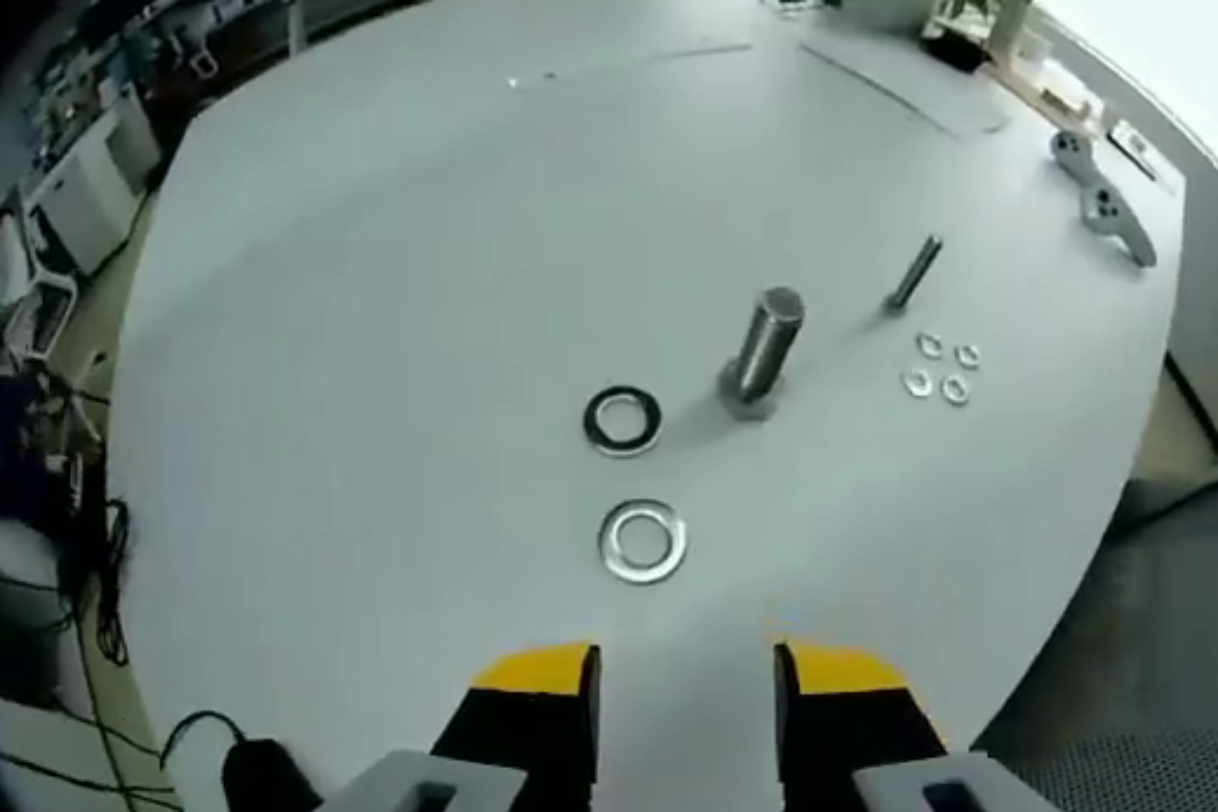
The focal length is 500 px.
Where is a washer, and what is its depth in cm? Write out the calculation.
Position in the image: (636, 511)
Edges: (598, 542), (685, 542)
Apparent span = 685 - 598 = 87 px
Real span: about 3.6 cm
Distance = focal length * real span / apparent span = 500 * 3.6 / 87 = 20.7 cm
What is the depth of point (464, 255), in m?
0.266
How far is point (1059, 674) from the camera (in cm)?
18.6
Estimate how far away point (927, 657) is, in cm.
18.8
